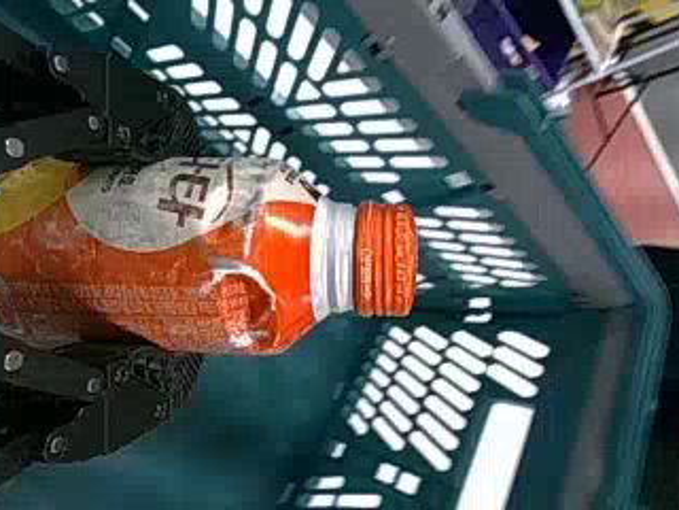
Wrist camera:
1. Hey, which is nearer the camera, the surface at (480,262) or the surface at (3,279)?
I'd say the surface at (3,279).
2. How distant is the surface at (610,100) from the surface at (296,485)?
About 114.2 in apart.
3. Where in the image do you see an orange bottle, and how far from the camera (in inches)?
(281,264), 5.4 in
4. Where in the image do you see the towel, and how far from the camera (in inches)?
I can't see the towel here.
